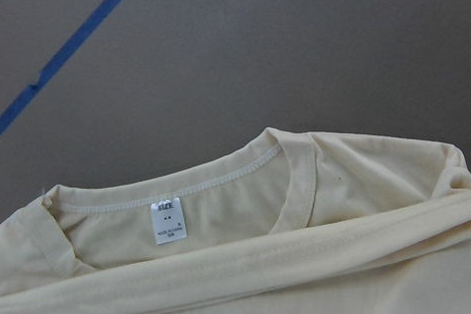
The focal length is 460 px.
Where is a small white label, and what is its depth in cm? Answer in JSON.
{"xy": [168, 222], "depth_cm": 29.6}
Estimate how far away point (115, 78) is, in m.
0.32
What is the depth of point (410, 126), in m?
0.28
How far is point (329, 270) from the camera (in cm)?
27.5
